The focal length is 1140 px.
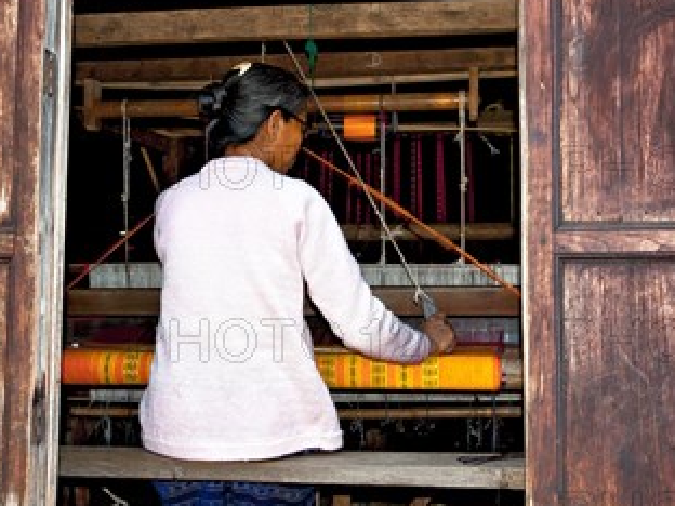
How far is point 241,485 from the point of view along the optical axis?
3.25 metres

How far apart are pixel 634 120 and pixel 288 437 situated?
1279mm

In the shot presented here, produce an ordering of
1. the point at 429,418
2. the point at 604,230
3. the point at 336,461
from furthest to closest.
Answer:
the point at 429,418
the point at 336,461
the point at 604,230

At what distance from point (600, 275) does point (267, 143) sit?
114cm

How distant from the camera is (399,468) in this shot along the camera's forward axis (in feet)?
11.1

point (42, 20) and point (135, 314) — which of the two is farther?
point (135, 314)

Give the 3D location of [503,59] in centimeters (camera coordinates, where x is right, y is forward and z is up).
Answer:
(67, 459, 78)

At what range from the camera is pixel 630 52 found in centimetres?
279

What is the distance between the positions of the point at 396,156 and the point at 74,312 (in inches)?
66.2

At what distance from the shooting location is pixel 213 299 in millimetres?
3198

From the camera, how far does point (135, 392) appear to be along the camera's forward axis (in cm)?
431

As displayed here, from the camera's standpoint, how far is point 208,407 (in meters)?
3.19

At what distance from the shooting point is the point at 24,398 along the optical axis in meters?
2.97

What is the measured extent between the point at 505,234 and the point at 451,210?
2.14 ft

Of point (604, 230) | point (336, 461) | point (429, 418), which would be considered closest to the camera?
point (604, 230)

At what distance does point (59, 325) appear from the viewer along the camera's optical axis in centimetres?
309

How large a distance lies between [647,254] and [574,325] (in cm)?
25

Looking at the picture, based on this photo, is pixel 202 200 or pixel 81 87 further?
pixel 81 87

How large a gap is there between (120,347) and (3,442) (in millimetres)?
1162

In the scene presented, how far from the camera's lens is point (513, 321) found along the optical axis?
4.62 meters

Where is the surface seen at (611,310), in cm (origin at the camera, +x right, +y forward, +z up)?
(66, 276, -14)

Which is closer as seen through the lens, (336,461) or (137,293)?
(336,461)

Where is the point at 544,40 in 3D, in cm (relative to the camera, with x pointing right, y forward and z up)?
(52, 283, 53)
